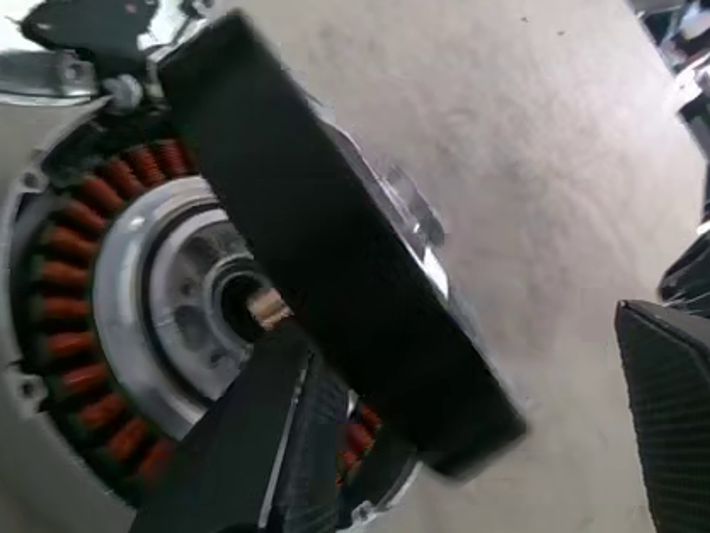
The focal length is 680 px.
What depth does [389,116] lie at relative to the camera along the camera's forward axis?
239 millimetres

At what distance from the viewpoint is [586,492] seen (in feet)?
0.763

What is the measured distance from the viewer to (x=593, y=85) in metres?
0.413

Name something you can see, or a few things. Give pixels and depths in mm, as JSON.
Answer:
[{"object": "motor housing", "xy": [79, 346], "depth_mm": 118}]

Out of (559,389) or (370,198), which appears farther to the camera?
(559,389)

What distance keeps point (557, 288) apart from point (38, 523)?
215 millimetres

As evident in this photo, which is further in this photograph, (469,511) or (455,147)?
(455,147)

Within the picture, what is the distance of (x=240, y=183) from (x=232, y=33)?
20mm

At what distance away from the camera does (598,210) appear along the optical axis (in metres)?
0.341

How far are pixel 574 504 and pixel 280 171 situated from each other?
19.2cm

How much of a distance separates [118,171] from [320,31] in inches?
4.67

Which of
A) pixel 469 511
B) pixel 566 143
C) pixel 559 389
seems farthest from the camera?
pixel 566 143

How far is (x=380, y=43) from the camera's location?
25.4cm

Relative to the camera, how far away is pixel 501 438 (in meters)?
0.080

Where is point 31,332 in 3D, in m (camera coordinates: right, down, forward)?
(-0.054, 0.011, 0.116)

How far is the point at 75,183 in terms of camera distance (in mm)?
128

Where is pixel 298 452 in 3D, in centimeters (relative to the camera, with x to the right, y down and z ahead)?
(-0.6, 1.9, 6.9)

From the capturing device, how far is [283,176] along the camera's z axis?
80mm
